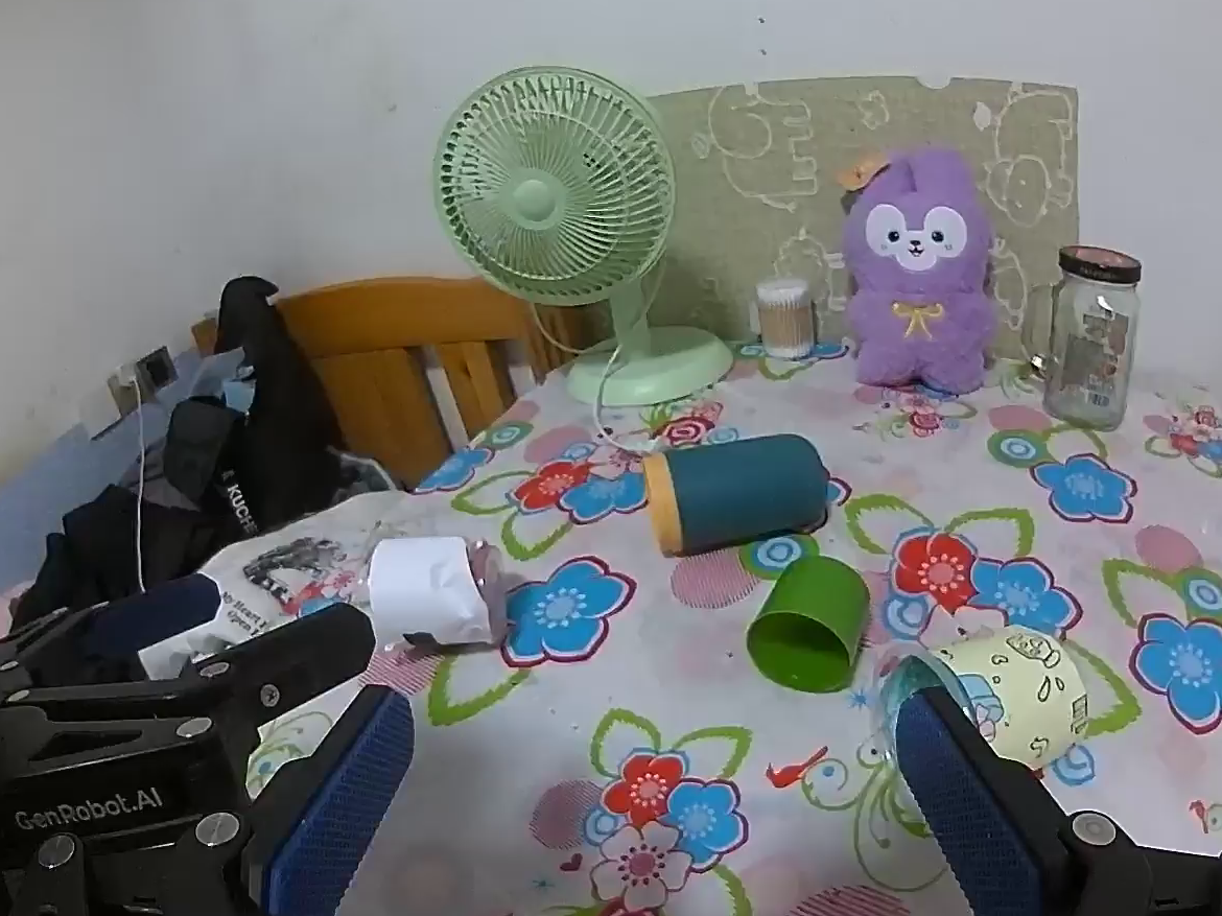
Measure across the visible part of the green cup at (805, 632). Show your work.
Physical size ≈ 6.7 cm
Edges: (791, 687), (825, 557)
Size in the image = √((825 - 791)² + (687 - 557)²) = 134 px
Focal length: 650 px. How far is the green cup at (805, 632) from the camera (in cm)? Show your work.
Depth = focal length × physical size / size in the image = 650 × 6.7 / 134 = 32.5 cm
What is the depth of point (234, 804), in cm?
8.5
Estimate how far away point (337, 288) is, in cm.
86.3
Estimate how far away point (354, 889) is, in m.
0.24
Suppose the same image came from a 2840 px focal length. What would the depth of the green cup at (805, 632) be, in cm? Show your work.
Depth = focal length × physical size / size in the image = 2840 × 6.7 / 134 = 142.0 cm
